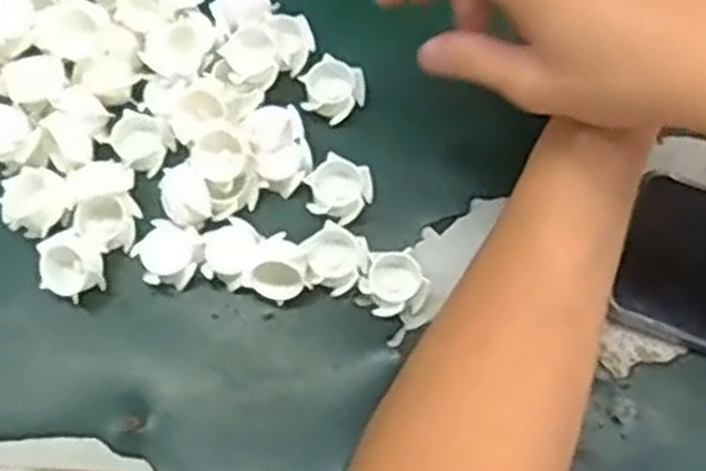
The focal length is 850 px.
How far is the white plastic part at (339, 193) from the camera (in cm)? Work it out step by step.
Edge pixels: (306, 177), (370, 203)
Physical span: about 3.4 cm
Apparent span = sqrt((370 - 306)^2 + (203 - 177)^2) = 69 px
Distance = focal length * physical span / apparent span = 850 * 3.4 / 69 = 41.9 cm
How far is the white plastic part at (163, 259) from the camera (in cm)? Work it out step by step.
Edge pixels: (168, 220), (168, 286)
Physical span: about 3.2 cm
Apparent span = 286 - 220 = 66 px
Distance = focal length * physical span / apparent span = 850 * 3.2 / 66 = 41.2 cm
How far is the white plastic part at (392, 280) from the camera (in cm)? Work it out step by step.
Edge pixels: (357, 284), (427, 284)
Physical span: about 3.3 cm
Apparent span = 427 - 357 = 70 px
Distance = focal length * physical span / apparent span = 850 * 3.3 / 70 = 40.1 cm
